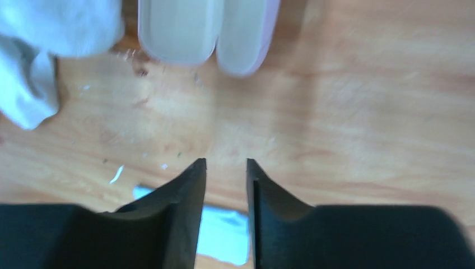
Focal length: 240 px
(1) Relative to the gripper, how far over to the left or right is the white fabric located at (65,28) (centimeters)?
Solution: 11.4 cm left, approximately.
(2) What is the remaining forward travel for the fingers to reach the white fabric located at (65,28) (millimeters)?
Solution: 82 mm ahead.
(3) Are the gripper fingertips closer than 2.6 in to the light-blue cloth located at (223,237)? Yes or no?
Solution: No.
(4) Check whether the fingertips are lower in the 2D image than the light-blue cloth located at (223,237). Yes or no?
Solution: No.
